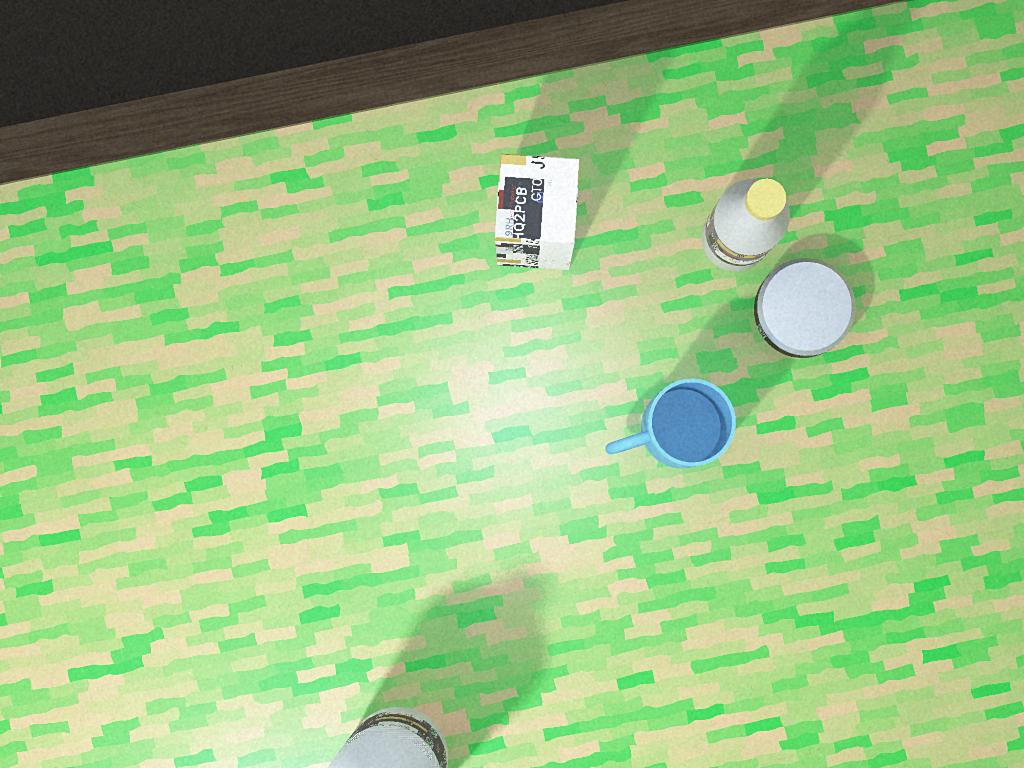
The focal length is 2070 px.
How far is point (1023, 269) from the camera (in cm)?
182.2
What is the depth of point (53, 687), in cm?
180.3
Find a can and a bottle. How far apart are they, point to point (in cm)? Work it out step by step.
Can: at (804, 308), depth ≈ 178.5 cm
Bottle: at (746, 224), depth ≈ 164.8 cm
Difference across the image ≈ 9.0 cm
Depth difference = 178.5 - 164.8 = 13.7 cm
Distance = √(difference across the image² + depth difference²) = √(9.0² + 13.7²) = 16.4 cm
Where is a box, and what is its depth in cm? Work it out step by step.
Location: (536, 211)
Edge pixels: (497, 209), (575, 214)
Apparent span = √((575 - 497)² + (214 - 209)²) = 78 px
Actual span ≈ 6.2 cm
Distance = focal length × actual span / apparent span = 2070 × 6.2 / 78 = 164.5 cm
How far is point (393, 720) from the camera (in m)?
1.683
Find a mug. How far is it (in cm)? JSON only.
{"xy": [684, 425], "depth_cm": 181.1}
